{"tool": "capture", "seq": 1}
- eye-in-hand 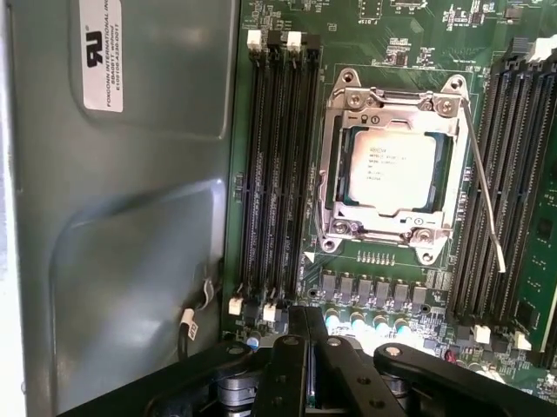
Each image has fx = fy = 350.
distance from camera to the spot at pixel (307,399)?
Approximately 84mm
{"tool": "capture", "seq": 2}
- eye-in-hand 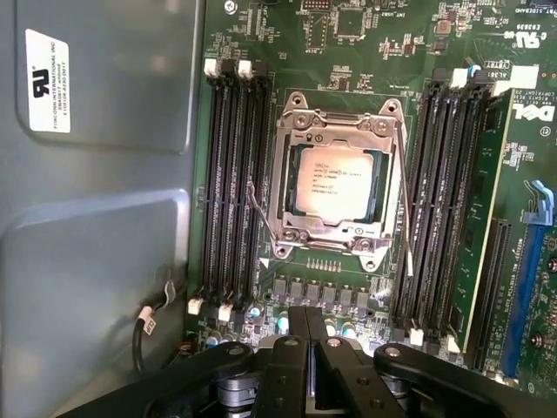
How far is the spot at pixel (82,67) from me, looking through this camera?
Approximately 125mm
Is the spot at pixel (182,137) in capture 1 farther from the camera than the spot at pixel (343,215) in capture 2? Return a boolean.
False
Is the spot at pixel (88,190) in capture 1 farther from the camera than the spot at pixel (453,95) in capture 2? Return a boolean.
False
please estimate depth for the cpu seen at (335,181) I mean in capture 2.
Approximately 200mm
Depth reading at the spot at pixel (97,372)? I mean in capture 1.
Approximately 110mm
